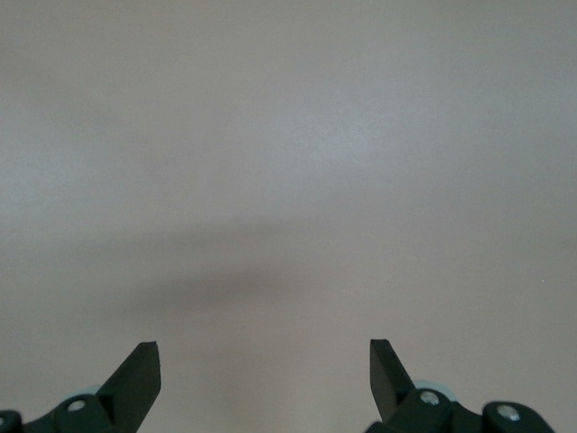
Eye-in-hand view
> Please tell me the depth of the spot at pixel (382, 245) as seen from the camera. I need it in inches.
23.6
> Please tell me the depth of the spot at pixel (232, 390) as seen from the camera. I need it in inches.
25.0
> Please tell me the depth of the spot at pixel (262, 282) as seen from the camera. I need it in inches.
24.0
> Please tell me the depth of the spot at pixel (95, 213) as seen from the camera. I need it in inches.
23.6
> Please tell me the depth of the spot at pixel (156, 187) as seen from the camera. I need it in inches.
23.3
> Please tell me the depth of the spot at pixel (108, 51) as seen from the camera. I need it in inches.
22.3
> Give the depth of the spot at pixel (410, 392) relative to the camera. I need it in inches.
4.4
> How much is the distance from the spot at pixel (382, 245) to the spot at pixel (156, 187) (inches)?
15.3
